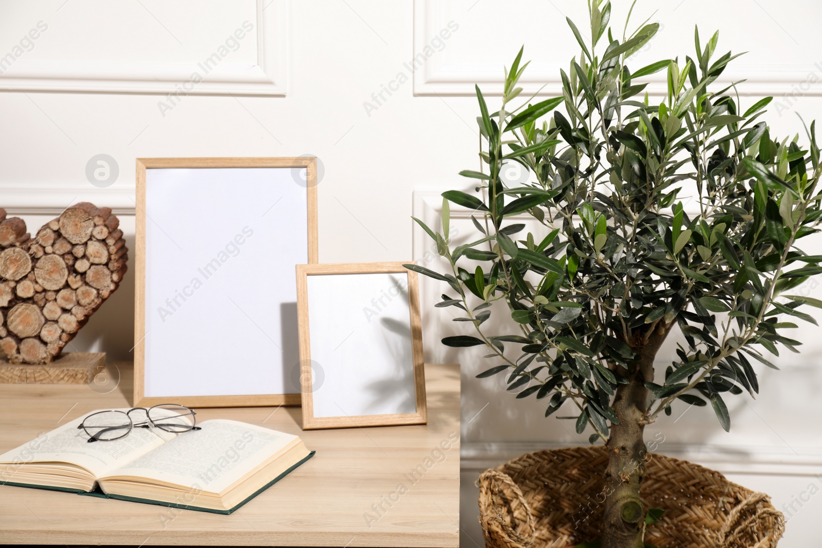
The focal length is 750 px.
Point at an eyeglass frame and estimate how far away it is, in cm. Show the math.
Pixel: (138, 424)
Opposite edges: (77, 428), (194, 416)
Size in the image = √((194 − 77)² + (428 − 416)²) = 118 px
Physical size ≈ 13.6 cm
Depth = focal length × physical size / size in the image = 750 × 13.6 / 118 = 86.4 cm
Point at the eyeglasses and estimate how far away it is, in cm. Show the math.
Pixel: (127, 423)
Opposite edges: (77, 428), (195, 414)
Size in the image = √((195 − 77)² + (428 − 414)²) = 119 px
Physical size ≈ 13.8 cm
Depth = focal length × physical size / size in the image = 750 × 13.8 / 119 = 87.0 cm
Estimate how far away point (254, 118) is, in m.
1.094
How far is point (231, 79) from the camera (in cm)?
107.8
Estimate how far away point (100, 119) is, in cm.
110.1
